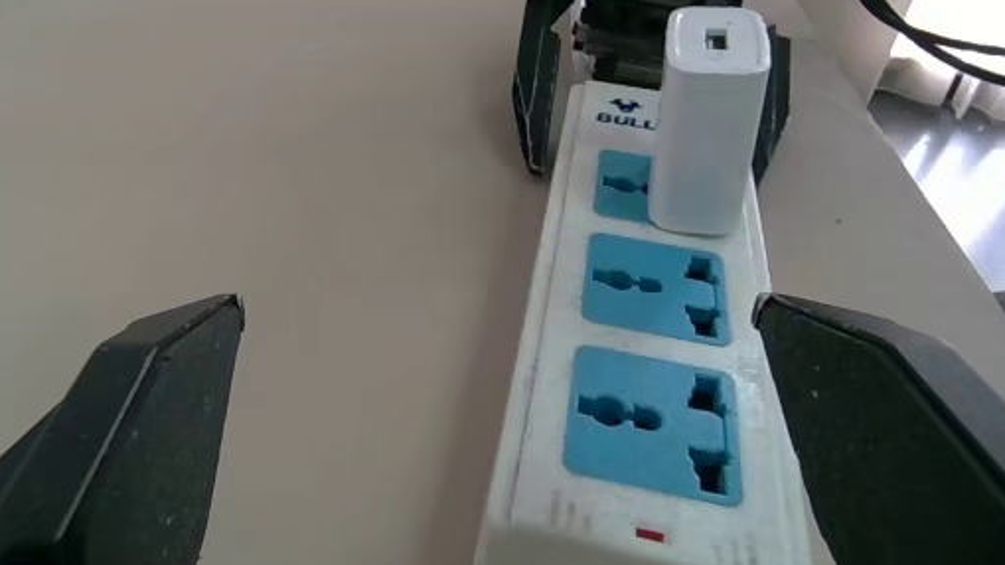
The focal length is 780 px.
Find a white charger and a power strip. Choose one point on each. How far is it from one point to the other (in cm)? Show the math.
White charger: pixel (707, 119), depth ≈ 18.0 cm
Power strip: pixel (644, 390), depth ≈ 16.0 cm
Gap in the image plane ≈ 6.3 cm
Depth gap = 18.0 - 16.0 = 2.0 cm
Straight-line distance = √(gap in the image plane² + depth gap²) = √(6.3² + 2.0²) = 6.6 cm
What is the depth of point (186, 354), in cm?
8.1
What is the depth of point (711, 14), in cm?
18.6
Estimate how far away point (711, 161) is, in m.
0.186
